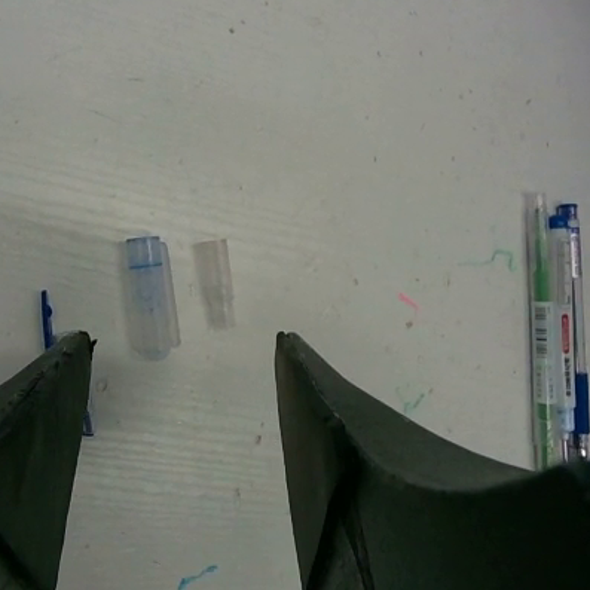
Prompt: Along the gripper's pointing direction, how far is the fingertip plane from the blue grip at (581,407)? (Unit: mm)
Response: 46

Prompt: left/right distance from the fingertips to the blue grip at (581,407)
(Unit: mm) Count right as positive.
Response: 182

